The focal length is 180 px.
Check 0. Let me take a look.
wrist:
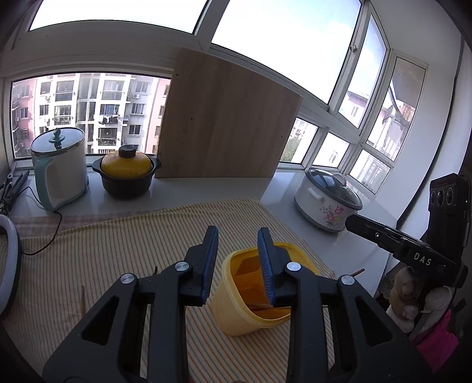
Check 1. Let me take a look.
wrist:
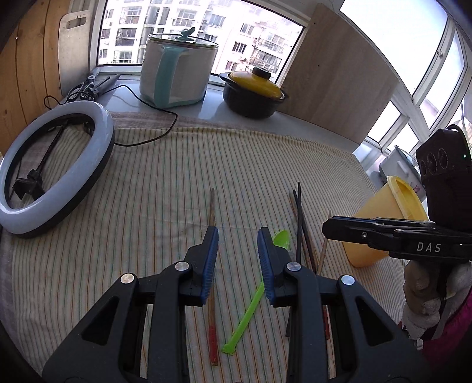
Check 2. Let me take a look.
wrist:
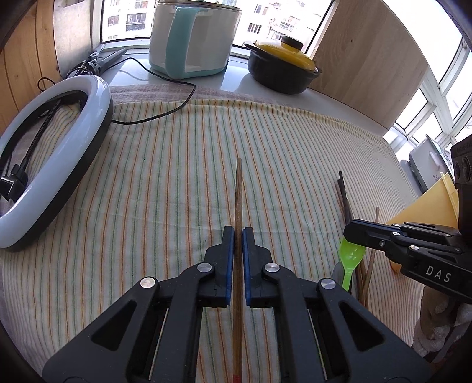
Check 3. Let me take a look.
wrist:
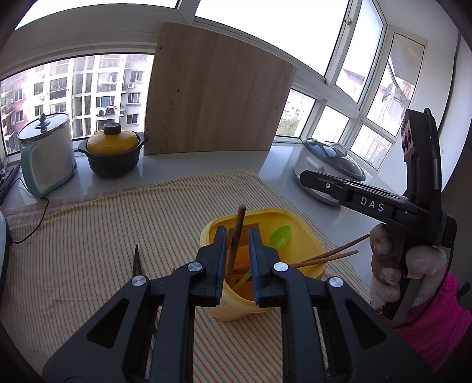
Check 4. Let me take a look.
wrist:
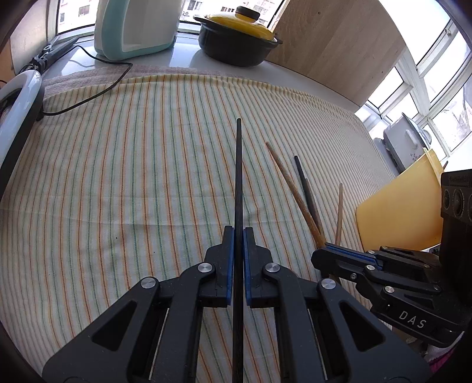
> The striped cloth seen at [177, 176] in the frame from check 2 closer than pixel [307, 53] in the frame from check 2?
yes
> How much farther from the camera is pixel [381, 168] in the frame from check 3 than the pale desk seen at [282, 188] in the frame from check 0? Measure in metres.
0.470
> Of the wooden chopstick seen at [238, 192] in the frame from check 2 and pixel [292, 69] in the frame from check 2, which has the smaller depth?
wooden chopstick seen at [238, 192] in the frame from check 2
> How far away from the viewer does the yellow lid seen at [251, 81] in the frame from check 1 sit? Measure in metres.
0.383
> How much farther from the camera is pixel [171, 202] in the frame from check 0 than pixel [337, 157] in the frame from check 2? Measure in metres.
0.218
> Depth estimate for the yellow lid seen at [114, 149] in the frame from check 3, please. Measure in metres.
0.354
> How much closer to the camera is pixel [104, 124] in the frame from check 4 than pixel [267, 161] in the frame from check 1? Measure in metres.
0.205
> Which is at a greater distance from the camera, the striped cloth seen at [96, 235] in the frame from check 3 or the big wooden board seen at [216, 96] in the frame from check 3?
big wooden board
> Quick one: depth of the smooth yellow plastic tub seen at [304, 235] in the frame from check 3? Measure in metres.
0.235
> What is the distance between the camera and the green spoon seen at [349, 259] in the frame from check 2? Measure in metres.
0.134
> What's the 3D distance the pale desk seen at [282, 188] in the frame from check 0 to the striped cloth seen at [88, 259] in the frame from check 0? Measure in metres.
0.777
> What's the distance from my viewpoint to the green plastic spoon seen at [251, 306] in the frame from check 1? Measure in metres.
0.168
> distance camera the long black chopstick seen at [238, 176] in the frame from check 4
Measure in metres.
0.148
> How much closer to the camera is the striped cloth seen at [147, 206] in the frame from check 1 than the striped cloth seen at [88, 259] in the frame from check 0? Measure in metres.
0.041
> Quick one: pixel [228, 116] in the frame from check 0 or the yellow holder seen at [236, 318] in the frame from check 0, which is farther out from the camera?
pixel [228, 116] in the frame from check 0
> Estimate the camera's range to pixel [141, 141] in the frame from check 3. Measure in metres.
0.429
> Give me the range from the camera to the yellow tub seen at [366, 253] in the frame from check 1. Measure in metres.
0.222
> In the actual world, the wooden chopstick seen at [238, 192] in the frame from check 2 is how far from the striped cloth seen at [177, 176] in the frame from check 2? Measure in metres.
0.061
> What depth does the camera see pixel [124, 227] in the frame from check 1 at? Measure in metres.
0.175
